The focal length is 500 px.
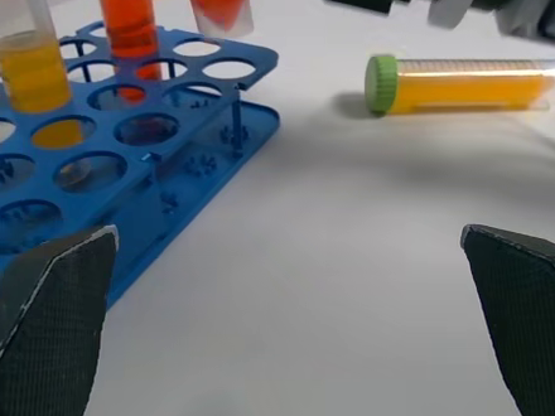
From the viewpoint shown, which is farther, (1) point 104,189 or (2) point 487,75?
(2) point 487,75

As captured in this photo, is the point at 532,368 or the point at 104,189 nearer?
the point at 532,368

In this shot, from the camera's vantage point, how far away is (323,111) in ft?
1.020

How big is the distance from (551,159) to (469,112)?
59mm

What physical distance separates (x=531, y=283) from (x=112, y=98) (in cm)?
22.3

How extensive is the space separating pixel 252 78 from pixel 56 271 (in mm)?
197

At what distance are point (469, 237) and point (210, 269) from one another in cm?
12.8

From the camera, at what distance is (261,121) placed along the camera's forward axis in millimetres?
299

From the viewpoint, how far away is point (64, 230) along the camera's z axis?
0.169 metres

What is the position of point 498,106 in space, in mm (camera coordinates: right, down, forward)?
(138, -64, 318)

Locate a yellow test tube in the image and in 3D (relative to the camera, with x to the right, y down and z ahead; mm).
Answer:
[466, 85], at (114, -75, 307)

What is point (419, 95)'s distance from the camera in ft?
1.003

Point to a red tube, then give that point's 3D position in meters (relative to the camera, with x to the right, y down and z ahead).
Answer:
(125, 9), at (-0.084, -0.110, 0.266)

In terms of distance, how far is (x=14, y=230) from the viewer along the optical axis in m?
0.182

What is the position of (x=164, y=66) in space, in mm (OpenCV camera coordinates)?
(-65, -82, 281)

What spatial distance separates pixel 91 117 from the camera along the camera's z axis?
228mm

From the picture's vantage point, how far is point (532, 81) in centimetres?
31.0

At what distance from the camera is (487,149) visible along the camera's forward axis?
27.9cm
